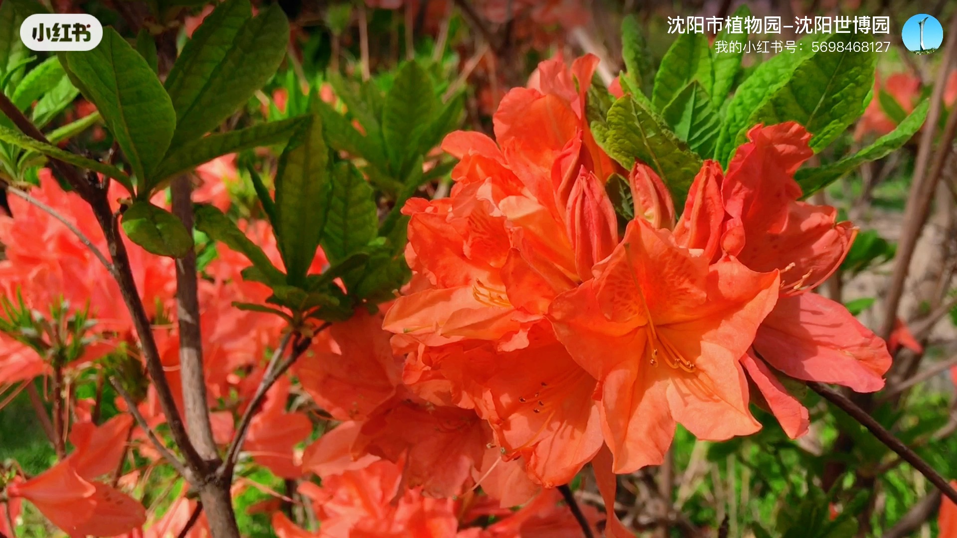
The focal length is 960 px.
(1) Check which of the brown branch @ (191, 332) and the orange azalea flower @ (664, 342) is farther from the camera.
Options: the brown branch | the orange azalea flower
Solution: the brown branch
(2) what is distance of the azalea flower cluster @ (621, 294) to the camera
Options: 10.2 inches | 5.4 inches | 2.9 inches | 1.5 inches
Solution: 10.2 inches
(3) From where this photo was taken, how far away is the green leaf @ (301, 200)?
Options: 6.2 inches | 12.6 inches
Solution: 12.6 inches
